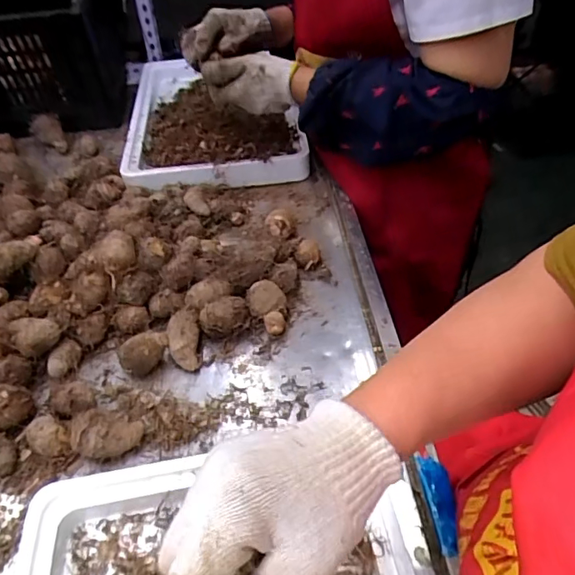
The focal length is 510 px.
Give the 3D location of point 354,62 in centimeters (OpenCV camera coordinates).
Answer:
(8.3, -27.8, 62.8)

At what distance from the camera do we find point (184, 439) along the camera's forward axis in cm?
50.8

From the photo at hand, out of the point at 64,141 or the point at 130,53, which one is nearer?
the point at 64,141

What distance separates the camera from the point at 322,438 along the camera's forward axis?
0.859 ft

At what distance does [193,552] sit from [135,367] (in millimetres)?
357

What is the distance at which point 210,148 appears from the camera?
814 millimetres

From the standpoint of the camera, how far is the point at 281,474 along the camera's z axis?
236mm

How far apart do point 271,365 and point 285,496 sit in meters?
0.34

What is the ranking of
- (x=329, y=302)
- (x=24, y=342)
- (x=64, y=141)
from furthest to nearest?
(x=64, y=141), (x=329, y=302), (x=24, y=342)

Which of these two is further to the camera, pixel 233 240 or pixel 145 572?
pixel 233 240

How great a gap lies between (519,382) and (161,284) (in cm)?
43.6

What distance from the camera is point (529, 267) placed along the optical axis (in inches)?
13.77

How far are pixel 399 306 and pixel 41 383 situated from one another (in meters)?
0.54

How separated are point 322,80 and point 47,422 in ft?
1.62

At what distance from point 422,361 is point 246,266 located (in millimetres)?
338

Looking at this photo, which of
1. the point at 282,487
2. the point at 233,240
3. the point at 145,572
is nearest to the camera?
the point at 282,487

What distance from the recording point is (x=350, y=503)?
0.799 feet

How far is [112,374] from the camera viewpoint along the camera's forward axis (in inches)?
22.64

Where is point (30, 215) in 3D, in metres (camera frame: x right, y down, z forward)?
(-0.349, -0.098, 0.688)

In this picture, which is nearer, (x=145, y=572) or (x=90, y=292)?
(x=145, y=572)

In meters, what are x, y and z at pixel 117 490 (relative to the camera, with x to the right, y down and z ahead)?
(-0.147, 0.175, 0.436)

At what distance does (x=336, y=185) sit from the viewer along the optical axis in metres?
0.76

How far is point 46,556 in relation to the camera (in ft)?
1.33
